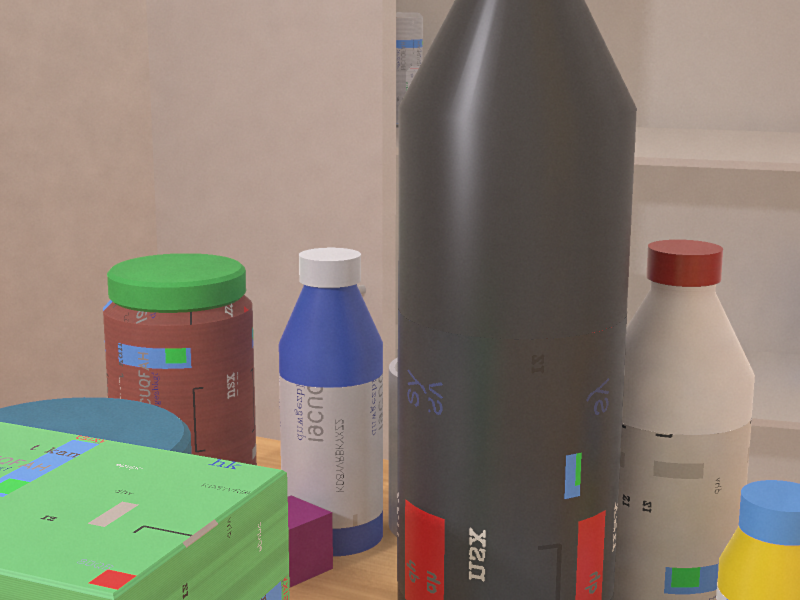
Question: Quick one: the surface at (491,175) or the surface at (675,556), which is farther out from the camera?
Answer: surface at (675,556)

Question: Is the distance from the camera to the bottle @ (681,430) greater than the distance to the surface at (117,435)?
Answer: Yes

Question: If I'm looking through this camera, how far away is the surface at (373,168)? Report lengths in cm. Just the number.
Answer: 112.2

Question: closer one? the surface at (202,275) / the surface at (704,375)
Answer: surface at (704,375)

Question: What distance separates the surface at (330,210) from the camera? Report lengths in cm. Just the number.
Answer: 118.7

